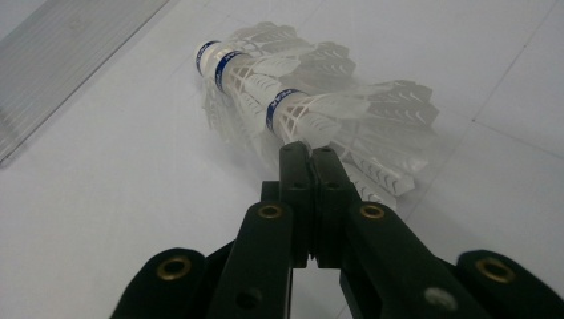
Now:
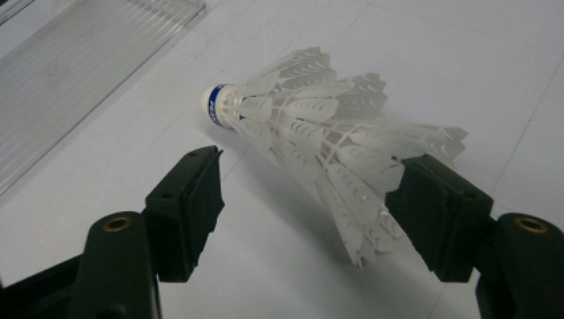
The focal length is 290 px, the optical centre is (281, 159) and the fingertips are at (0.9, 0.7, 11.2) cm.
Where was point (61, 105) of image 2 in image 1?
[83, 53]
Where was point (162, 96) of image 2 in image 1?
[173, 41]
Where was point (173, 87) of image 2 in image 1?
[183, 33]
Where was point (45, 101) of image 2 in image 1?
[69, 50]
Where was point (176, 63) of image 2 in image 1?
[186, 11]
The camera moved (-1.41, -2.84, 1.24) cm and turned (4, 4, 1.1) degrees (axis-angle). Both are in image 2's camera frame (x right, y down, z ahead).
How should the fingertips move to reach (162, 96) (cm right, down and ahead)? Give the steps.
Match in image 1: (173, 41)
Lens distortion: small
Without the rotation = (173, 41) rotated by (-4, -4, -1.1) degrees = (150, 63)
Disparity in y = 63 - 96 = -33 px
Pixels from centre = 63 - 159 = -96 px
Depth = (focal length · move down - pixels from centre · move ahead) / disparity = (290 · (-2.84) - (-96) · 1.24) / (-33) = (-823.6 - (-119.04)) / (-33) = -704.56 / (-33) = 21.4 cm
Right of the camera = (x - centre x) · depth / focal length = (162 - 281) · 21.4 / 290 = -8.8 cm
Down from the camera = (y - centre y) · depth / focal length = (96 - 159) · 21.4 / 290 = -4.6 cm
Offset = (right, down, depth) - fingertips = (-8.8, -4.6, 21.4) - (0.9, 0.7, 11.2) = (-9.7, -5.3, 10.2) cm
Would closing now pinch that exact spot? no
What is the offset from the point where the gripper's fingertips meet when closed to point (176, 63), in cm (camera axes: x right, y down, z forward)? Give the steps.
Match in image 1: (186, 11)
Lens distortion: small
Without the rotation = (186, 11) rotated by (-4, -4, -1.1) degrees = (164, 34)
Disparity in y = 34 - 63 = -29 px
Pixels from centre = 34 - 159 = -125 px
Depth = (focal length · move down - pixels from centre · move ahead) / disparity = (290 · (-2.84) - (-125) · 1.24) / (-29) = (-823.6 - (-155)) / (-29) = -668.6 / (-29) = 23.1 cm
Right of the camera = (x - centre x) · depth / focal length = (176 - 281) · 23.1 / 290 = -8.4 cm
Down from the camera = (y - centre y) · depth / focal length = (63 - 159) · 23.1 / 290 = -7.6 cm
Offset = (right, down, depth) - fingertips = (-8.4, -7.6, 23.1) - (0.9, 0.7, 11.2) = (-9.3, -8.3, 11.9) cm
Would closing now pinch that exact spot? no
